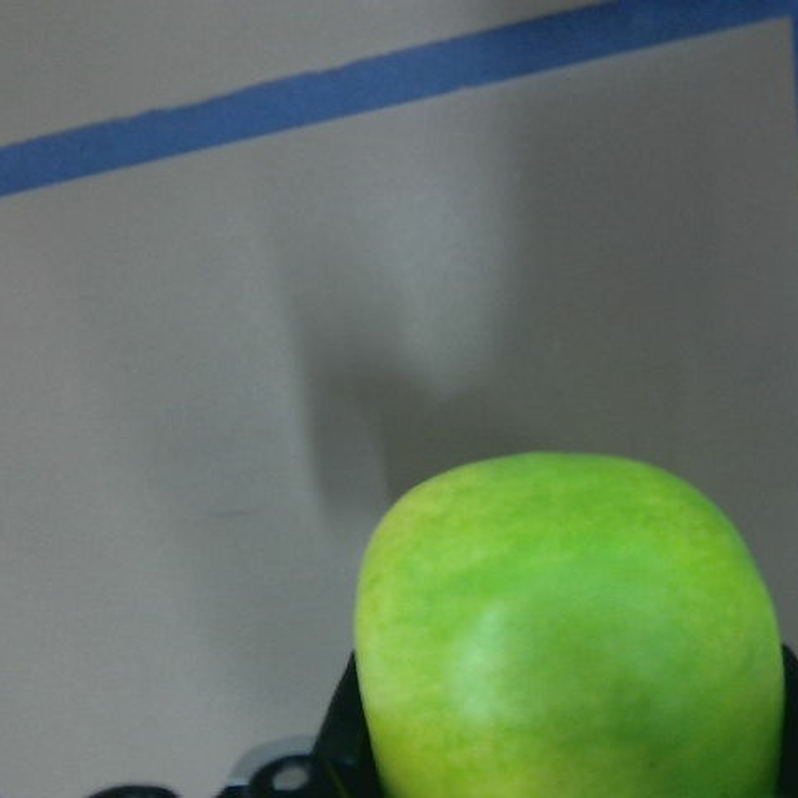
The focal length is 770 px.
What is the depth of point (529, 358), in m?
0.17
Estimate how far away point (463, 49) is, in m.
0.15
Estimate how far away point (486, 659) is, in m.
0.13
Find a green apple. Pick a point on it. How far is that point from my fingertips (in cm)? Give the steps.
Where the fingertips would meet: pixel (568, 678), depth ~ 16.0 cm
Green apple: pixel (567, 639), depth ~ 13.4 cm
Ahead = object depth - fingertip depth = 13.4 - 16.0 = -2.6 cm
Right of the fingertips ~ -0.2 cm
Down from the fingertips ~ -1.6 cm
Straight-line distance = sqrt(ahead**2 + right**2 + down**2) = sqrt((-2.6)**2 + (-0.2)**2 + (-1.6)**2) = 3.1 cm
